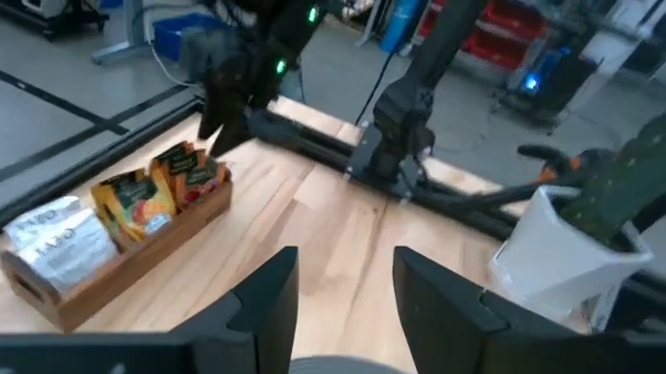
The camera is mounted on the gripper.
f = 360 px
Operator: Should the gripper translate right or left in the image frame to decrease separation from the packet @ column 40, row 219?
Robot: left
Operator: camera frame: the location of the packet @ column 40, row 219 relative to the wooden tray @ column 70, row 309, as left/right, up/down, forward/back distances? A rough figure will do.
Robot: left by 4cm, up by 8cm, forward by 1cm
